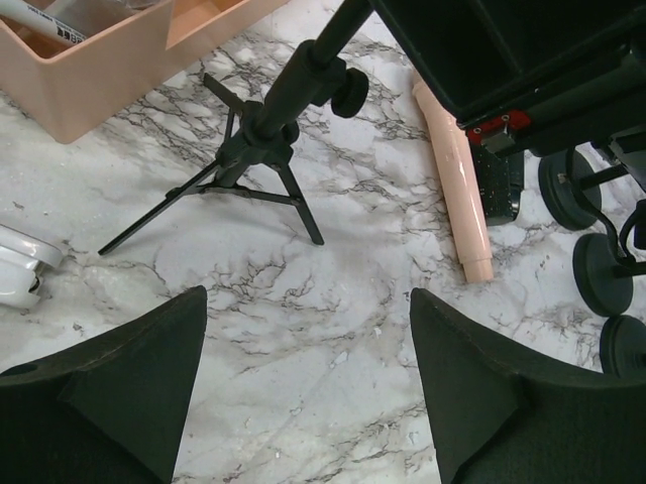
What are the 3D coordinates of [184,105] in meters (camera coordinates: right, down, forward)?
(-0.108, -0.108, 0.298)

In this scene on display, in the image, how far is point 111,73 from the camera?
0.227 m

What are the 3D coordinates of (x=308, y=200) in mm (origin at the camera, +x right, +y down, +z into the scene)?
(-15, -39, 332)

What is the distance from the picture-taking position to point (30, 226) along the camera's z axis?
9.34 inches

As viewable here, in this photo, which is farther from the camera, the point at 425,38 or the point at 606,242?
the point at 606,242

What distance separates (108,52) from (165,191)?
3.76 inches

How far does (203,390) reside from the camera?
26.4cm

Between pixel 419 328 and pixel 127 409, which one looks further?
pixel 419 328

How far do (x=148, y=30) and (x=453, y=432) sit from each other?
248 mm

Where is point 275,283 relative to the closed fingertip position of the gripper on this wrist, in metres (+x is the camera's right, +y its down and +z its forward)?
(-0.033, 0.009, 0.154)

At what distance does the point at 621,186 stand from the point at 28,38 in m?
0.719

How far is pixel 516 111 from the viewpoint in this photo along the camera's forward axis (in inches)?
4.65

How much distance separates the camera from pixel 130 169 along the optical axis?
27.1 cm

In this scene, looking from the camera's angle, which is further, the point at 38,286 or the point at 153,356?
the point at 38,286

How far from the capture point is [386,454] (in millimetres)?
318

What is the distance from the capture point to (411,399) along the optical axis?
13.38 inches

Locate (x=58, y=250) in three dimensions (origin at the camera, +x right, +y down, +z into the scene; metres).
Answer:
(-0.153, 0.002, 0.223)

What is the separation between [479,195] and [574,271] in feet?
0.646

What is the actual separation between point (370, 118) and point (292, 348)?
0.753ft

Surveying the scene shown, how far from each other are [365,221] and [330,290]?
7.4cm

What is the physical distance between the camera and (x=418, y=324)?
5.25 inches

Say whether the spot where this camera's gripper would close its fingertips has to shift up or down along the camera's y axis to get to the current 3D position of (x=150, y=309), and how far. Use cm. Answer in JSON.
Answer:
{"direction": "down", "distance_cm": 2.2}

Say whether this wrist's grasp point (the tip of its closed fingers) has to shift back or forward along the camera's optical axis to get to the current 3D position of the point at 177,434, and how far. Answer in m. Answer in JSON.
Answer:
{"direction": "back", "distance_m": 0.031}

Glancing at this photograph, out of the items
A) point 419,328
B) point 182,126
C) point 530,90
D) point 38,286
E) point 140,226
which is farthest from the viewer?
point 182,126

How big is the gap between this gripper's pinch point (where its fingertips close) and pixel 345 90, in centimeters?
9.5

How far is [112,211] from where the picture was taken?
0.856 ft

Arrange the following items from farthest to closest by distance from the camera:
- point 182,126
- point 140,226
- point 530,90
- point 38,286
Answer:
point 182,126 > point 140,226 > point 38,286 > point 530,90
